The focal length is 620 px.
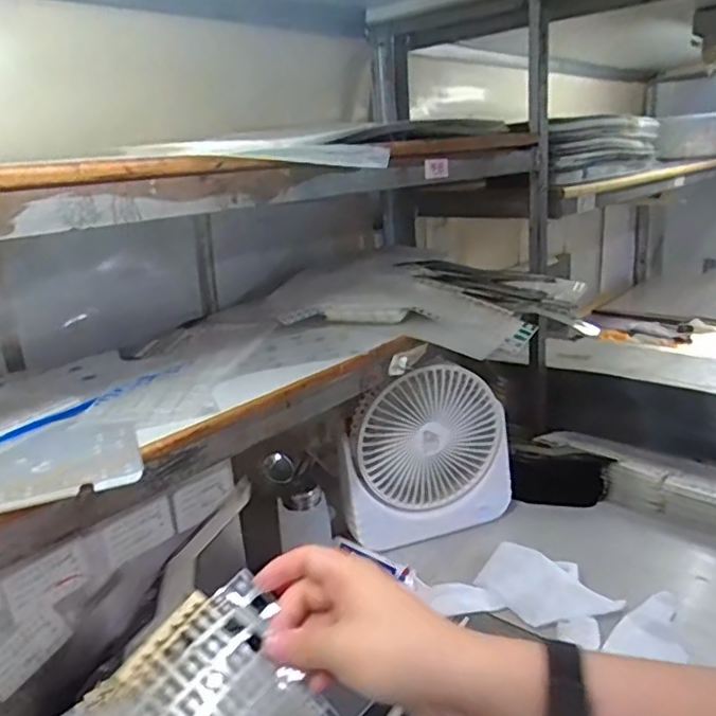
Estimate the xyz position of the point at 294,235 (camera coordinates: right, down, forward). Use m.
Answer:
(-0.089, -0.172, 0.873)

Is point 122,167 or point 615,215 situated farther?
point 615,215

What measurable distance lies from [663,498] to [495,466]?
0.197 m

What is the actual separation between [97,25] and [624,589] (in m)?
0.860

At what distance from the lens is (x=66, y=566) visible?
461 mm

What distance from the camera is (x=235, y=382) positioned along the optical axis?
498mm

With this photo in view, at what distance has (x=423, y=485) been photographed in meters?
0.699

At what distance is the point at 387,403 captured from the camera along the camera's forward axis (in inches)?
25.52

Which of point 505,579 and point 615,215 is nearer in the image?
point 505,579

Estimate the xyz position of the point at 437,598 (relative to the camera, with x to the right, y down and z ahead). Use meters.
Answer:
(0.078, 0.235, 0.605)

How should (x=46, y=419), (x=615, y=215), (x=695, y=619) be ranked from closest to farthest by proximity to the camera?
1. (x=46, y=419)
2. (x=695, y=619)
3. (x=615, y=215)

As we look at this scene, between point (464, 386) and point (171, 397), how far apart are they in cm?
33.7

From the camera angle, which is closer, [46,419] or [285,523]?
[46,419]

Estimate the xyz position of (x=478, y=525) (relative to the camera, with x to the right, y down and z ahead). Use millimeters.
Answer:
(140, 195, 720)

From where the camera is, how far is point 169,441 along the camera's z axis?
1.326ft

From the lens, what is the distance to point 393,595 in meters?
0.364

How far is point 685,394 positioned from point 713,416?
0.136 ft

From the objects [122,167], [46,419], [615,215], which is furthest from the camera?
[615,215]

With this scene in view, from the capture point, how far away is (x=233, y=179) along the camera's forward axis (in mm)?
415

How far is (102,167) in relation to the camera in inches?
13.51

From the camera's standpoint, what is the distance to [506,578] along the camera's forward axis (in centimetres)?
61.2

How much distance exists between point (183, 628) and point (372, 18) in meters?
0.774

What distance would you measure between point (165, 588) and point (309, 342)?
10.32 inches
